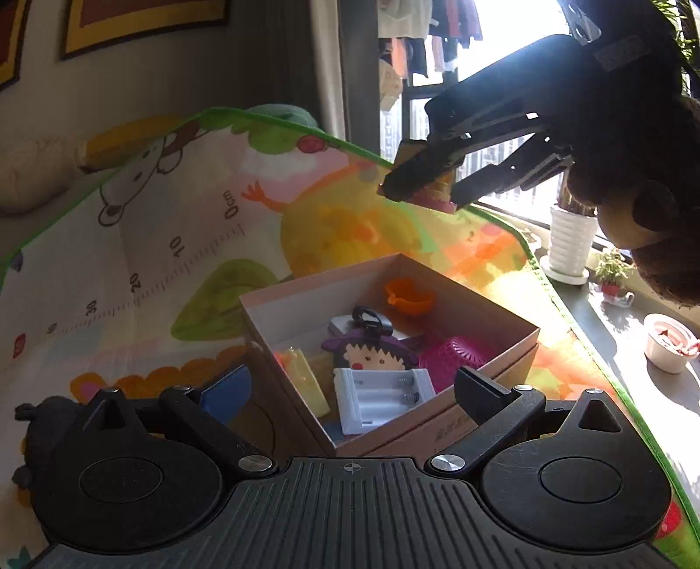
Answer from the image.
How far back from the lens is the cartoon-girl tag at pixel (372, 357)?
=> 27.0 cm
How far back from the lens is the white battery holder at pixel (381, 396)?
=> 22.1 cm
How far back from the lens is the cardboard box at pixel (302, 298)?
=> 33.2 cm
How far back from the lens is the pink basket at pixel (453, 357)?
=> 25.3 cm
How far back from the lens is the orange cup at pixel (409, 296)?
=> 35.4 cm
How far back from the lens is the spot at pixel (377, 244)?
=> 44.1 cm
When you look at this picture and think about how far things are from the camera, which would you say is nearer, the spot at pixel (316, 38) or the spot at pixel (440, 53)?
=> the spot at pixel (316, 38)
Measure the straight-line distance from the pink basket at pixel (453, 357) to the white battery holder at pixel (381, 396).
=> 7.2 cm
